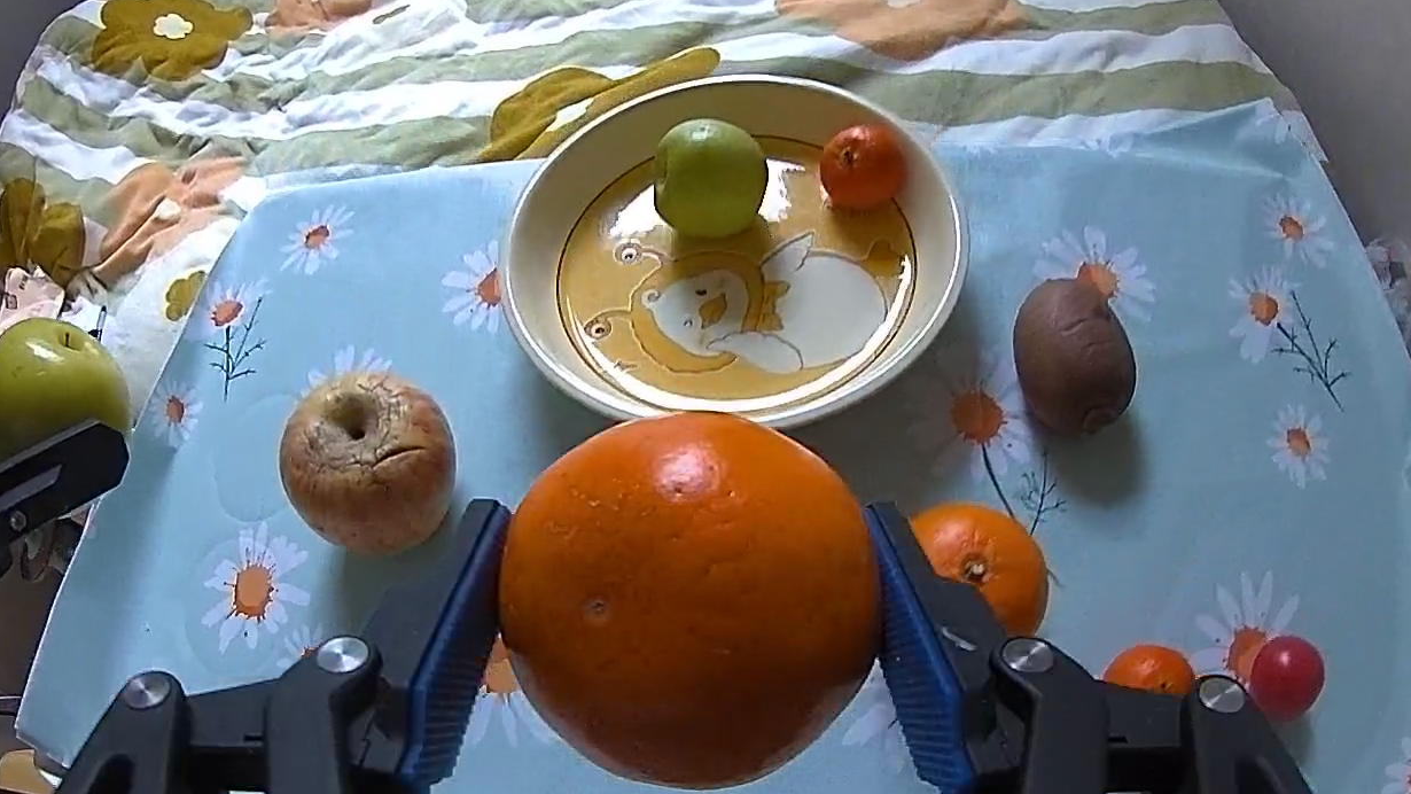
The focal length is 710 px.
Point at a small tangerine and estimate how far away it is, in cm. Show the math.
Location: (862, 166)
Opposite edges: (846, 129), (879, 207)
Apparent span = sqrt((879 - 846)^2 + (207 - 129)^2) = 85 px
Actual span: about 3.8 cm
Distance from the camera = focal length * actual span / apparent span = 710 * 3.8 / 85 = 31.7 cm
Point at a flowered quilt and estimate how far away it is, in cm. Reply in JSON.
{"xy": [563, 15], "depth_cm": 83.2}
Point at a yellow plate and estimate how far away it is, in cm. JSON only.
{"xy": [942, 290], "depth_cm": 25.9}
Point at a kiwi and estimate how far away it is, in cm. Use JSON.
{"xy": [1074, 353], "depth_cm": 23.3}
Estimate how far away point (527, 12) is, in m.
0.851
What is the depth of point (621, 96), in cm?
66.4
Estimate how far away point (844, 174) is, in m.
0.302
